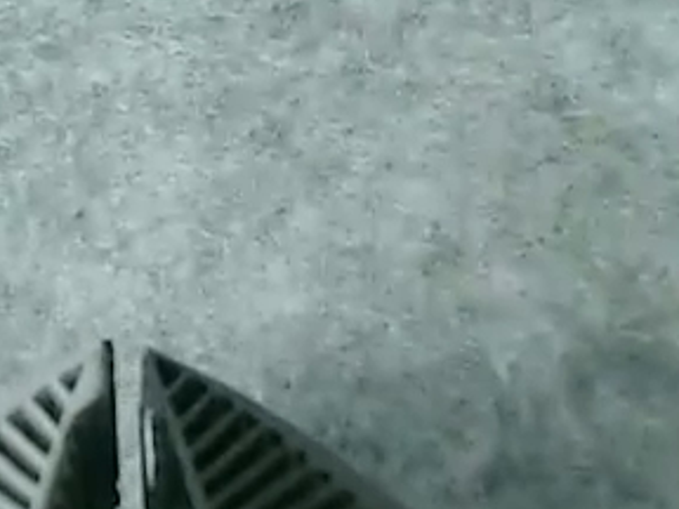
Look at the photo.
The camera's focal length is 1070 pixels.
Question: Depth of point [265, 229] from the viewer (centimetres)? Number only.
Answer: 19.2

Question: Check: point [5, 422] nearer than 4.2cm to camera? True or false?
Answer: false

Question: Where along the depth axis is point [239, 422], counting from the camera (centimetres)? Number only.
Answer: 11.3

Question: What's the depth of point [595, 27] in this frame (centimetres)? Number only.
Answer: 20.8

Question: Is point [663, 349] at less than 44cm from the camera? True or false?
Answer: true

